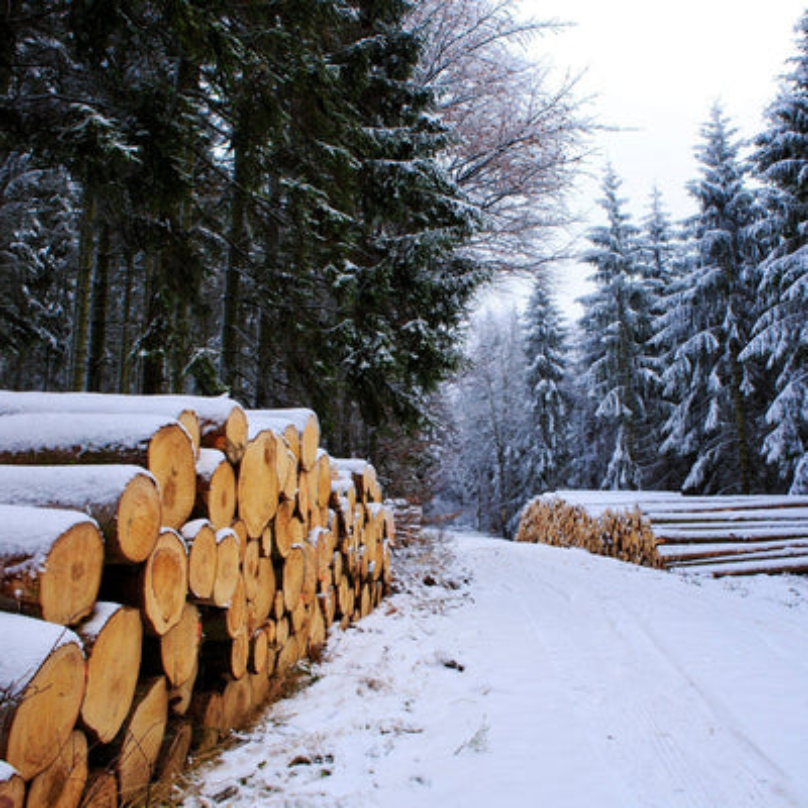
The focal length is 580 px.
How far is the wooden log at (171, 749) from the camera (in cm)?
259.5
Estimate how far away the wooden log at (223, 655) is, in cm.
312.9
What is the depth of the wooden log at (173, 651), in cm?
268.0
